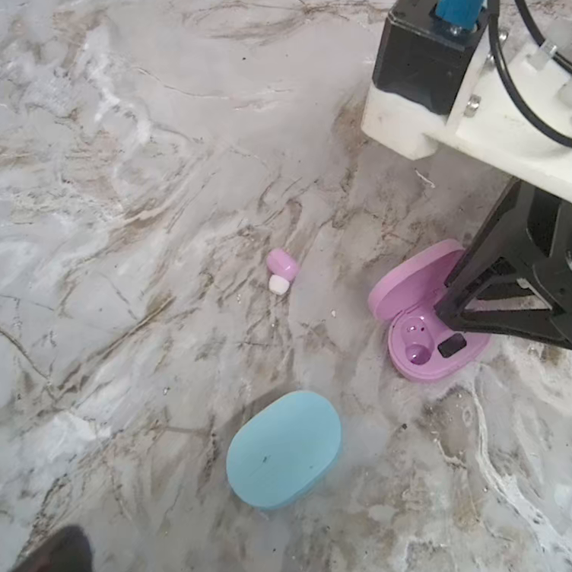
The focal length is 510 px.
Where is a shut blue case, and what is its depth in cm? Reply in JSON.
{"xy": [284, 451], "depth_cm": 24.5}
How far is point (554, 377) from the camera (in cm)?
28.0
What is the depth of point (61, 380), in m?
0.294
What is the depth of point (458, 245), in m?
0.264
